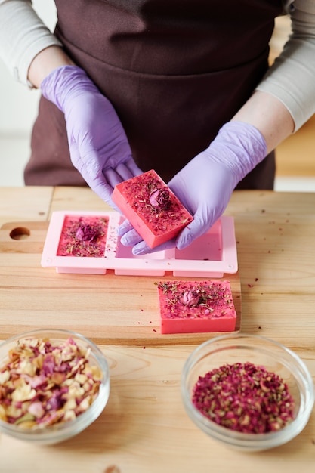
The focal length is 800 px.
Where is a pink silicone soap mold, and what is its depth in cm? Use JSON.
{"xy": [109, 253], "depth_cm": 91.8}
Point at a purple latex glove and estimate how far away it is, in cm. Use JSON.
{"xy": [208, 183], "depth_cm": 94.6}
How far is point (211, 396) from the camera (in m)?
0.77
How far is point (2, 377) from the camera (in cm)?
77.0
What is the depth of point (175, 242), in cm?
92.0
